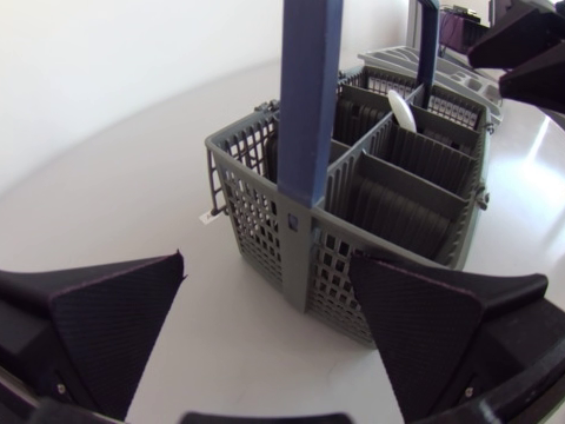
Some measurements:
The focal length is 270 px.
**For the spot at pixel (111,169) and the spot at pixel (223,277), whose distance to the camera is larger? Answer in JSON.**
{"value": "spot at pixel (111,169)"}

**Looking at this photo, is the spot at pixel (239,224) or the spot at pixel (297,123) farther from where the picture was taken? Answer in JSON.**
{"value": "spot at pixel (239,224)"}

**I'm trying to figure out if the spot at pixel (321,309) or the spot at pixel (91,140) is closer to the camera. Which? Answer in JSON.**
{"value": "spot at pixel (321,309)"}

